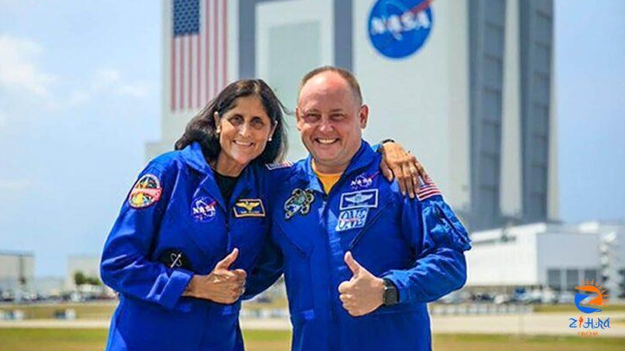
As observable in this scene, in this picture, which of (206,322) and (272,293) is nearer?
(206,322)

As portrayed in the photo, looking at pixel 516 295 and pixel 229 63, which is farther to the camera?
pixel 229 63

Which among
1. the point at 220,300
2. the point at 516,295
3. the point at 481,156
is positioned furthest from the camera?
the point at 481,156

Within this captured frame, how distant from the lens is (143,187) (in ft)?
13.9

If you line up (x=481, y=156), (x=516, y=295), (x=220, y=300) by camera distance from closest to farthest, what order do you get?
(x=220, y=300) < (x=516, y=295) < (x=481, y=156)

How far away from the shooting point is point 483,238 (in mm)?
71026

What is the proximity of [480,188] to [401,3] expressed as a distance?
16.4 metres

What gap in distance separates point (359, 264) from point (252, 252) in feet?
1.94

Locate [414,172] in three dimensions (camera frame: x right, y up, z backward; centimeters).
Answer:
(46, 1, -426)

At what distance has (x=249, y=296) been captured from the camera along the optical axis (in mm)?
4769

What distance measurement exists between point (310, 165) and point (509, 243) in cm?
6369

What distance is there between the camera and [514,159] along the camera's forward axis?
78343 mm

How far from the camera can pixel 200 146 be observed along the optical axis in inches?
178

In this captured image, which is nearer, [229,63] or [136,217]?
[136,217]

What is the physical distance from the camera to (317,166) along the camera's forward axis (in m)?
4.42

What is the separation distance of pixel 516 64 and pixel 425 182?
254 ft

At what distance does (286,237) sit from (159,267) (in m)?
0.59

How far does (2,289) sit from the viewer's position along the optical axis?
66026mm

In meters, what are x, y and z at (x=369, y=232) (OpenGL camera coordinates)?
(0.25, -0.25, -4.16)

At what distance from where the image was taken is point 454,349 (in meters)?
22.6

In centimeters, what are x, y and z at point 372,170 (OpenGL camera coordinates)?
(28, 2, -434)

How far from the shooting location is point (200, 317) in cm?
427

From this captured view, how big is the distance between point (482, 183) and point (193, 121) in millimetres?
72655
